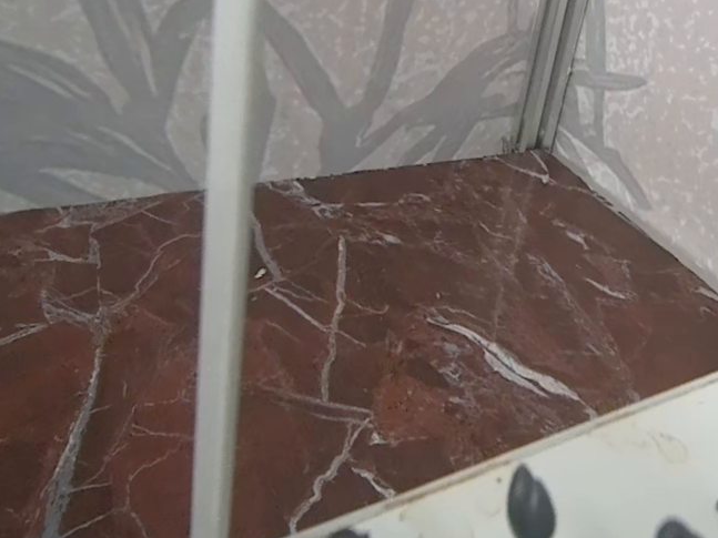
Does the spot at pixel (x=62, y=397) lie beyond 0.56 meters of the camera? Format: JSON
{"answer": false}

